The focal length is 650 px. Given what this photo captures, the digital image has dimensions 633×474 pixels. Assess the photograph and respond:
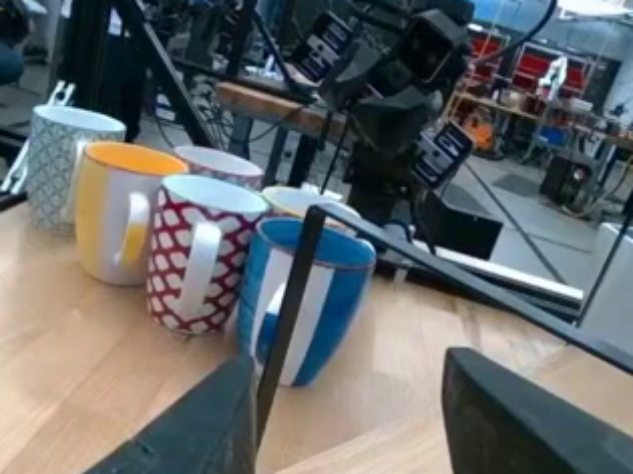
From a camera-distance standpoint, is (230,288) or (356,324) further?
(356,324)

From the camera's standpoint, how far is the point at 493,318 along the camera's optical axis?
28.46 inches

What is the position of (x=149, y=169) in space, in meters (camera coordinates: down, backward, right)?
(-0.056, -0.543, -0.141)

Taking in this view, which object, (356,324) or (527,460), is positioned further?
(356,324)

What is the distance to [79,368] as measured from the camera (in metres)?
0.40

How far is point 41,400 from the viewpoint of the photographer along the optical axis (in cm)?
35.8

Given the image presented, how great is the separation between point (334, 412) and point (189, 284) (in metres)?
0.14

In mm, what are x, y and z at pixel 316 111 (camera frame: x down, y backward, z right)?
(-373, -1976, -4)

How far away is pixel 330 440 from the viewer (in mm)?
407

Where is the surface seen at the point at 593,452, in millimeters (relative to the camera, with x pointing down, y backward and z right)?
(23, -70, 30)

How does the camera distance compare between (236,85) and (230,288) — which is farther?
(236,85)

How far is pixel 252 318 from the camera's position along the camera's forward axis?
436 millimetres

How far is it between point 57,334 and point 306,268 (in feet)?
0.80

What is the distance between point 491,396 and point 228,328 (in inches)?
16.86

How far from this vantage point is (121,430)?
354mm

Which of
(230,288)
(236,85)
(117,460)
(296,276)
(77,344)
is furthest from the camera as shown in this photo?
(236,85)

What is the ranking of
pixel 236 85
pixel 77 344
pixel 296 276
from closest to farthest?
pixel 296 276
pixel 77 344
pixel 236 85

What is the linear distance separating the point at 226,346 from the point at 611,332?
0.36 metres

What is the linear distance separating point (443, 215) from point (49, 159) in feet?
6.28

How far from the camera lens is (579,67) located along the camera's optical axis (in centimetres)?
470.0

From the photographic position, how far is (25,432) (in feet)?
1.08

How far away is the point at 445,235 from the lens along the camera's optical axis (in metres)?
2.40

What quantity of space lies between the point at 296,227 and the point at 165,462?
1.331 feet
